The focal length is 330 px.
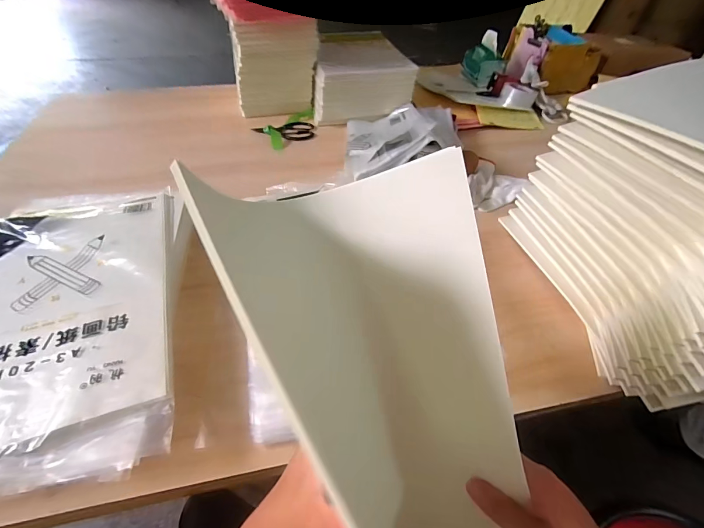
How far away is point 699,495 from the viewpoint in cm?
107.0

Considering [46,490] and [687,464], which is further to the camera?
[687,464]

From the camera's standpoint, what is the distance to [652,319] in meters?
0.432

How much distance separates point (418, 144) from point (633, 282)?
46.1 cm

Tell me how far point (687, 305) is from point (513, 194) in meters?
0.419

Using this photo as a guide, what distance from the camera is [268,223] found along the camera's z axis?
272 millimetres

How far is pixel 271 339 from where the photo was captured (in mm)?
297

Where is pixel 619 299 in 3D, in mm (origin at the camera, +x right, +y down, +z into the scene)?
(394, 53, 487)

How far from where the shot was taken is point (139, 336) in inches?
17.67

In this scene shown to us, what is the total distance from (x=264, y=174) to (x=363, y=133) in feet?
1.315

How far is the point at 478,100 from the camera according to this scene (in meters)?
1.053

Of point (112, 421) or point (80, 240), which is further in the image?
point (80, 240)

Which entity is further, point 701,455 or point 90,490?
point 701,455

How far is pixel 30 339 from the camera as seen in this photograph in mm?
444

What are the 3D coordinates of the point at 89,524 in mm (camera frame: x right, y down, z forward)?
(-768, 760, 963)

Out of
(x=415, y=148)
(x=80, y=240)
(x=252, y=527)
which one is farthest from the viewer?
(x=415, y=148)

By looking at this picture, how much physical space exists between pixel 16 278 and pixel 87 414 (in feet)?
0.927

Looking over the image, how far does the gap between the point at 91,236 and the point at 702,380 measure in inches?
34.98

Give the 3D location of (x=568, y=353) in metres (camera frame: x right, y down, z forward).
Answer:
(0.339, 0.140, 0.517)

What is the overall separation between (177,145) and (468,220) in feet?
3.100

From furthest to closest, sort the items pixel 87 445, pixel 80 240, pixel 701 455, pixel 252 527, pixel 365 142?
pixel 701 455, pixel 365 142, pixel 80 240, pixel 87 445, pixel 252 527

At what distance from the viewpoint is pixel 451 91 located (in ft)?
3.553

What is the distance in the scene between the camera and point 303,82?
96.4 cm
